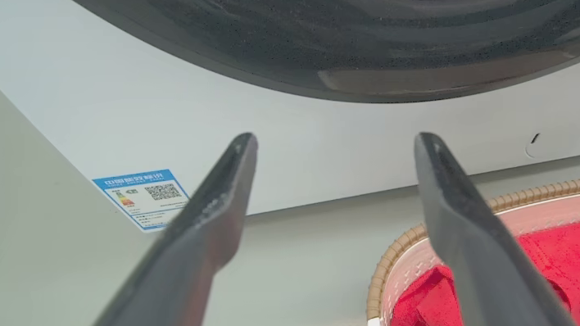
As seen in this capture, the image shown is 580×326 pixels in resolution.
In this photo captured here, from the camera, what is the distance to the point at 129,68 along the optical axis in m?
0.269

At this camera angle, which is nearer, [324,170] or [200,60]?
[200,60]

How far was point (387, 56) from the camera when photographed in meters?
0.231

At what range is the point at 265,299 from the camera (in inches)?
17.84

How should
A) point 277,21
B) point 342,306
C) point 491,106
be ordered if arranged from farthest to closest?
point 342,306 → point 491,106 → point 277,21

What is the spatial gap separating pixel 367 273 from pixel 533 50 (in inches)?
12.01

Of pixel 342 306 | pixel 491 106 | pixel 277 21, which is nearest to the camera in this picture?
pixel 277 21

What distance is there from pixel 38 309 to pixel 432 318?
16.87 inches

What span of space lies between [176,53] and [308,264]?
0.314 m

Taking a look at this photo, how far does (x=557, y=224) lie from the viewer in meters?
0.344

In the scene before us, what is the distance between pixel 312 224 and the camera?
496mm

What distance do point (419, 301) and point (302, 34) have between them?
0.837 feet

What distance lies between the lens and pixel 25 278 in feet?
1.643

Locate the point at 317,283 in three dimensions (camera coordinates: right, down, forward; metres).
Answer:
(0.033, 0.136, 0.455)

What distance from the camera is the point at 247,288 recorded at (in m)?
0.462

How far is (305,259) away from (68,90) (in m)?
0.302

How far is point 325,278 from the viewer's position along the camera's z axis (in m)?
0.458

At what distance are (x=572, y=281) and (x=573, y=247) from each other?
0.104ft

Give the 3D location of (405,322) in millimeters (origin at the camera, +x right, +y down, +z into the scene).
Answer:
(102, 140, 346)

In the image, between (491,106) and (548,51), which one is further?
(491,106)

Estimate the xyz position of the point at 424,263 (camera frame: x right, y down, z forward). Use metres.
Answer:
(0.121, 0.090, 0.348)

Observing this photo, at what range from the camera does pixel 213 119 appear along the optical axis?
1.034 ft

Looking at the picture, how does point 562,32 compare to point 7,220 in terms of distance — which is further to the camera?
point 7,220
